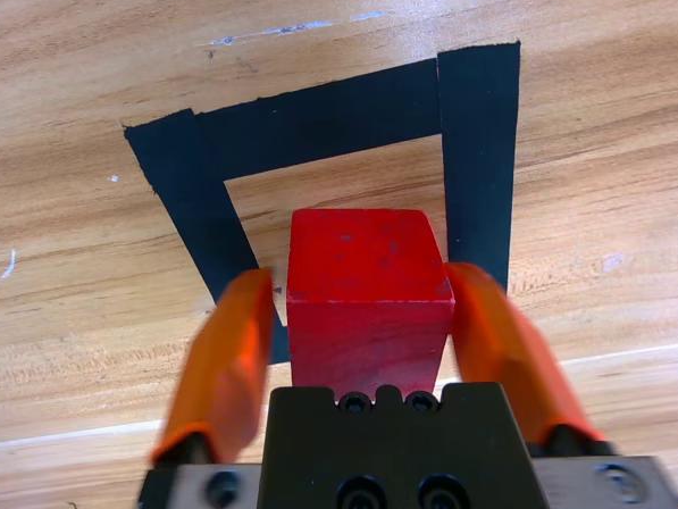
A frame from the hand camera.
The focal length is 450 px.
Work out how far the spot at pixel column 5, row 35 is from the camera's viewpoint. Reply in plain English.
=> About 4.0 inches.
Which one is more in the foreground, the spot at pixel column 17, row 115 or the spot at pixel column 21, row 456? Reply in plain English.
=> The spot at pixel column 17, row 115.
Taking depth into account, what's the distance between the spot at pixel column 211, row 32 and the spot at pixel column 21, row 456? Reply in plain English.
=> Around 9.0 inches.
How far away from the viewer does the spot at pixel column 348, row 376 sit? Reply in plain English.
=> Depth: 4.7 inches.
Compute the depth of the spot at pixel column 211, row 32 in camera coordinates. Reply in plain English.
=> It's roughly 4.1 inches from the lens.
Range to the spot at pixel column 659, row 194? Reply in plain English.
=> I'd say 5.4 inches.
